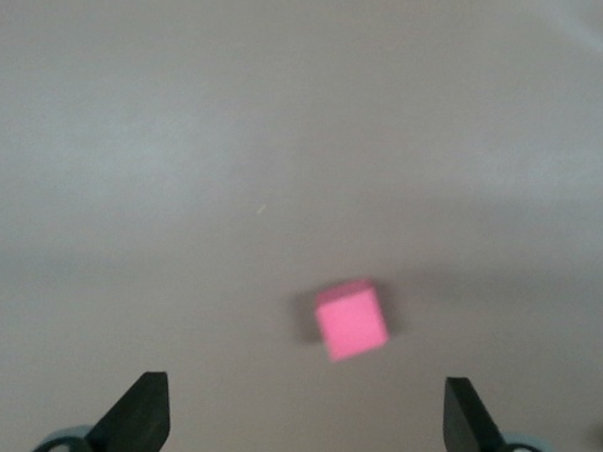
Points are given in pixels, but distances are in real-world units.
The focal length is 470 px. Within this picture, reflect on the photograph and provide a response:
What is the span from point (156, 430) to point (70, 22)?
505 mm

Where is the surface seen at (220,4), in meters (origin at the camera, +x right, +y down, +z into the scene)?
(-0.085, -0.238, 0.508)

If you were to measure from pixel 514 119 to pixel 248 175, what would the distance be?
303 mm

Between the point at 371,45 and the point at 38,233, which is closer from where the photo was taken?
the point at 371,45

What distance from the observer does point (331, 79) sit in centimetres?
51.2

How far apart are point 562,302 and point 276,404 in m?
0.356

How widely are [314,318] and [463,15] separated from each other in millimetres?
375

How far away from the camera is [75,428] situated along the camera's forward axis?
0.541 meters

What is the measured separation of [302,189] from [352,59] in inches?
5.99

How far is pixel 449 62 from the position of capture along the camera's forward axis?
0.505 metres

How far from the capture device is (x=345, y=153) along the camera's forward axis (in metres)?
0.519

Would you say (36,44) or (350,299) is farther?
(36,44)

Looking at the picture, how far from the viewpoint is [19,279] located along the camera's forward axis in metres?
0.545

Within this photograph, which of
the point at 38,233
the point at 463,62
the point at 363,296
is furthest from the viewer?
the point at 38,233

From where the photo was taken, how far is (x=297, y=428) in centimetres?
55.2

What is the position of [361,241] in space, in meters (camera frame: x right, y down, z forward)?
(0.069, 0.018, 0.528)

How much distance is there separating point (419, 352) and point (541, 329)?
14.8 cm

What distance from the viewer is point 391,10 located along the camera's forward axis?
0.502 m

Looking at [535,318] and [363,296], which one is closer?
[363,296]

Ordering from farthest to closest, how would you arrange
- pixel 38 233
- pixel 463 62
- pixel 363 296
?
pixel 38 233, pixel 463 62, pixel 363 296

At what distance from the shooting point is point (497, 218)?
520mm

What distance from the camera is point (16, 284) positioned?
546 millimetres

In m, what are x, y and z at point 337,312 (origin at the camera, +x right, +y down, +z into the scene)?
(0.037, 0.087, 0.475)
